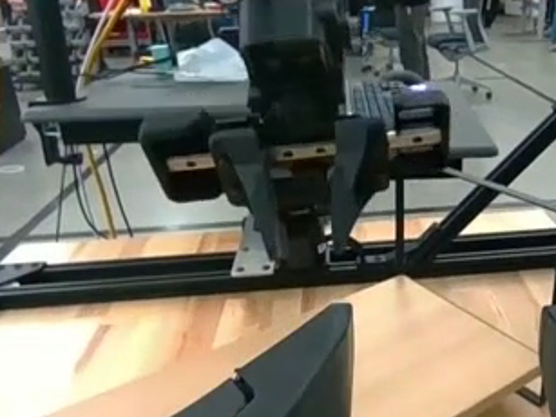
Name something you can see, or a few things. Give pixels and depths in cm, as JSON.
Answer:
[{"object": "shelf", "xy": [408, 321], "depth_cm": 53.6}]

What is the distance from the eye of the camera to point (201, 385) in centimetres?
50.2

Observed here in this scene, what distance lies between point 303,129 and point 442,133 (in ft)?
0.273

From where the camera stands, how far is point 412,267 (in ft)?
2.263

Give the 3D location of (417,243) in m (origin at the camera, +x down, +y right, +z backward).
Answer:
(0.043, 0.170, -0.697)

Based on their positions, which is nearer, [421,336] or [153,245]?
[421,336]

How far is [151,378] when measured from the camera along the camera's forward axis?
0.517 metres

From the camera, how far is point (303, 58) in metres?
0.325

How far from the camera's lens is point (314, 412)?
0.074 m

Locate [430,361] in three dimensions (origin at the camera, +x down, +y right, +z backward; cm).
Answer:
(12.9, 12.8, -47.7)

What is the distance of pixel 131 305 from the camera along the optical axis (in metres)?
0.715

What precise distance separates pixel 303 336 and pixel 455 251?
0.666 meters

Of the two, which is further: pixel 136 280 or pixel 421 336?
pixel 136 280

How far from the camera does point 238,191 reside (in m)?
0.354

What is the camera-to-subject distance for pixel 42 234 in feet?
9.348

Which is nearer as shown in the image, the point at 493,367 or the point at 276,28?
the point at 276,28

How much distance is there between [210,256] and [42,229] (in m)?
2.333

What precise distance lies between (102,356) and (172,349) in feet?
0.228
